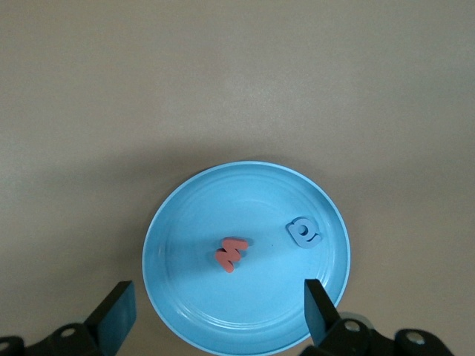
Determine the displacement, expressed in the gripper frame, that brings the fingertips to the sky blue plate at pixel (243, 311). Measure in mm. Count right and down and forward as positive. 16, 93, 123
